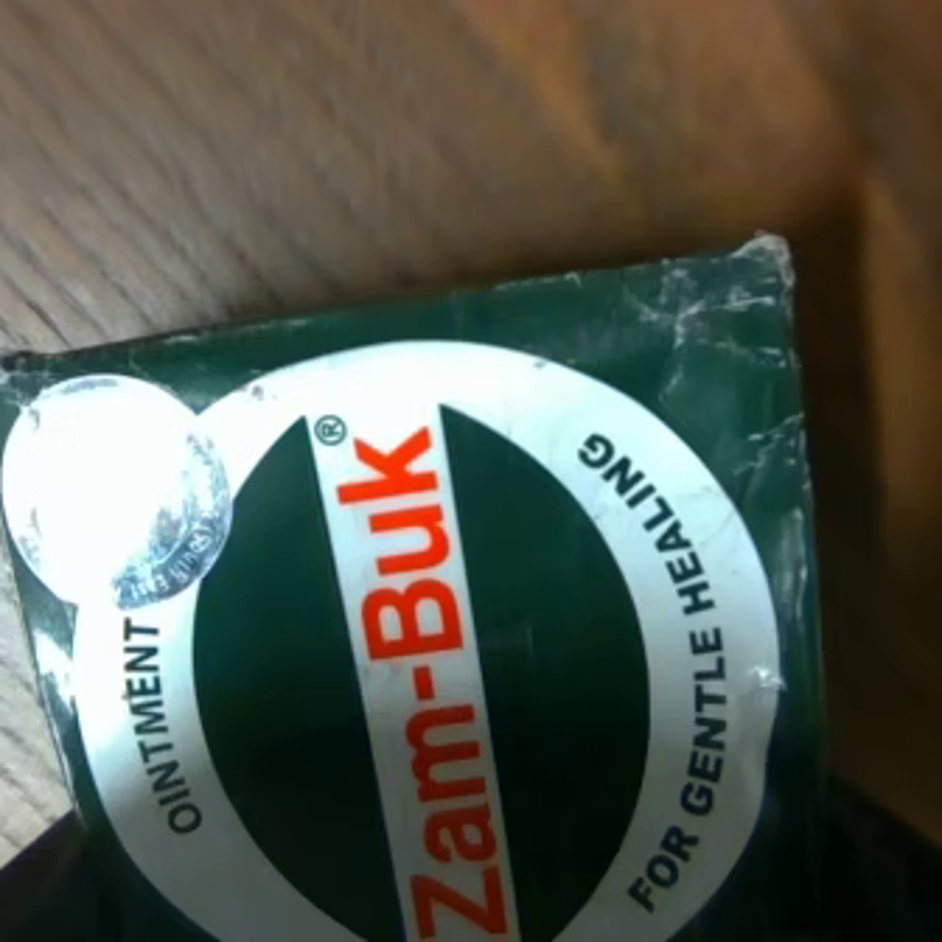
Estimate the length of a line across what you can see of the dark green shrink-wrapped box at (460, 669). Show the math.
Actual size ≈ 5.9 cm
Opposite edges: (57, 731), (814, 615)
Size in the image = √((814 - 57)² + (731 - 615)²) = 766 px
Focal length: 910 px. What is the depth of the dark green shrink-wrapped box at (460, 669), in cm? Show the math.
Distance from the camera = focal length × actual size / size in the image = 910 × 5.9 / 766 = 7.0 cm
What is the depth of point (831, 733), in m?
0.100
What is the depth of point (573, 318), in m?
0.066
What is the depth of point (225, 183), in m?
0.092
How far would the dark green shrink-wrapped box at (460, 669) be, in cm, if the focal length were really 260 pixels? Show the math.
Distance from the camera = focal length × actual size / size in the image = 260 × 5.9 / 766 = 2.0 cm
